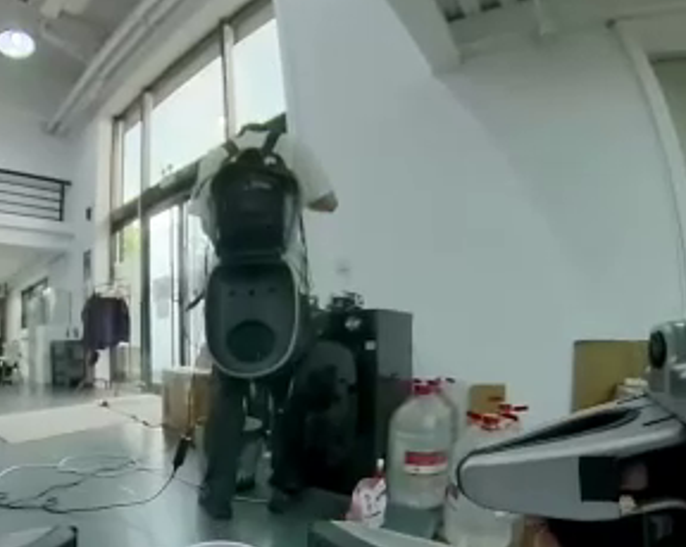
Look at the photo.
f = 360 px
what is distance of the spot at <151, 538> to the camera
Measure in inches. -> 37 inches
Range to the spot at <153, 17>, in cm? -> 368 centimeters
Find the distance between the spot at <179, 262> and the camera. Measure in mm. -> 3896 millimeters
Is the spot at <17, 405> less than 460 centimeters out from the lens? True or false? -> true
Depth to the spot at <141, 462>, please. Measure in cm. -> 162 centimeters
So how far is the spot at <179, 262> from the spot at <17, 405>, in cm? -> 247 centimeters
